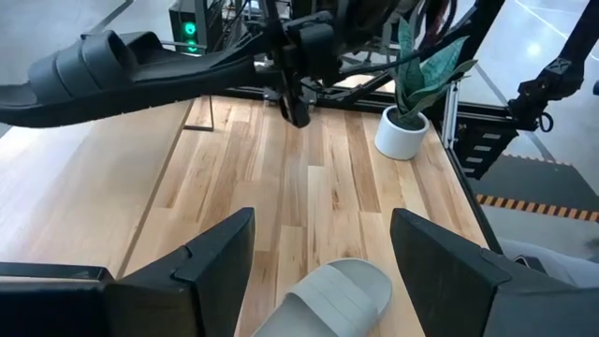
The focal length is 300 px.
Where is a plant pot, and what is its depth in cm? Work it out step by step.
Pixel: (398, 141)
Opposite edges: (379, 127), (421, 140)
Size in pixels = √((421 - 379)² + (140 - 127)²) = 44 px
Real size ≈ 8.8 cm
Distance from the camera = focal length · real size / size in pixels = 300 · 8.8 / 44 = 60.0 cm
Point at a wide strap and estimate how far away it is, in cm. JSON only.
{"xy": [333, 298], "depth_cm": 36.5}
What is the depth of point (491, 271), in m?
0.063
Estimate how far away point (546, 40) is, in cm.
339.1
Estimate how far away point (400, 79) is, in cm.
56.0
